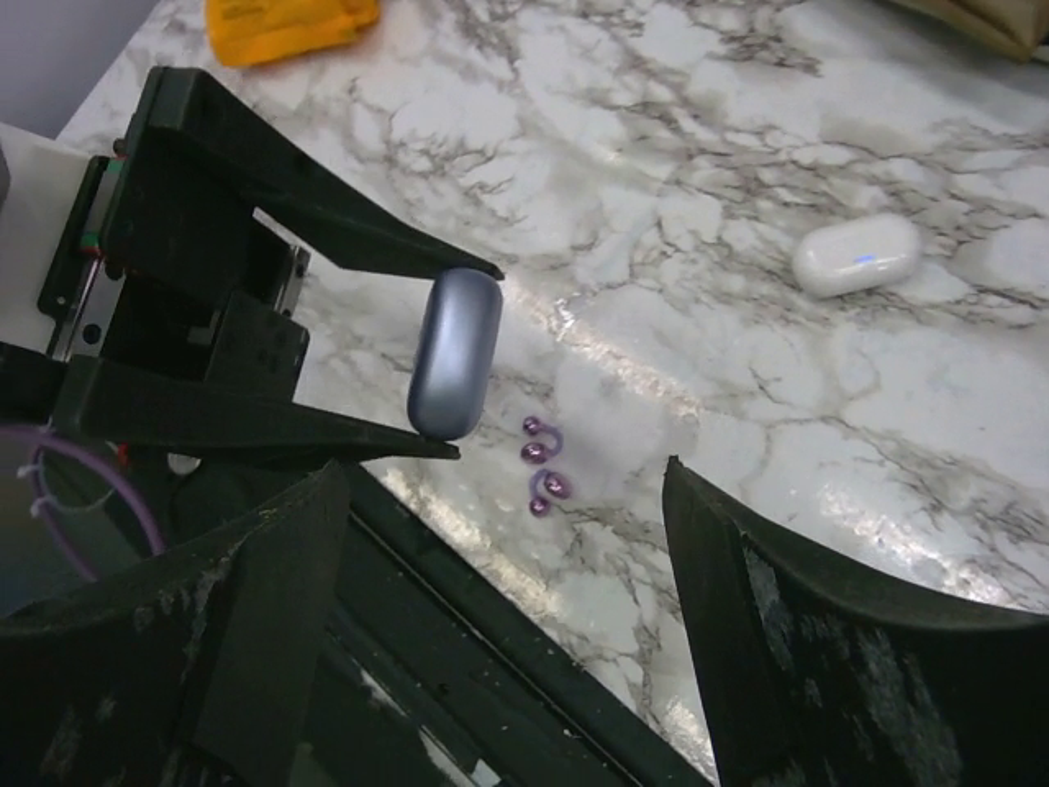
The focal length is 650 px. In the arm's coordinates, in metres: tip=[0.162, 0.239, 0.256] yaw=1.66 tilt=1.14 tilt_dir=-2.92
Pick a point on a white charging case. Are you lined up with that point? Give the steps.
White charging case: pixel (864, 253)
Where the gripper would land if it went straight down: (633, 530)
Offset right in the image: about 0.136 m
Offset up in the image: about 0.143 m
Image right, in the arm's axes = (cos(yaw), sin(yaw)) = (cos(1.66), sin(1.66)) = (-0.089, 0.996)
Image up, in the arm's axes = (-sin(yaw), cos(yaw)) = (-0.996, -0.089)
Move = offset right * image right + offset up * image up = 0.136 * (-0.089, 0.996) + 0.143 * (-0.996, -0.089) = (-0.155, 0.123) m
Target = tip + move = (0.162, 0.239) + (-0.155, 0.123) = (0.007, 0.362) m
Distance to move = sqrt((-0.155)^2 + 0.123^2) = 0.198 m
Lined up (within 0.02 m)? 0.198 >= 0.02, so no
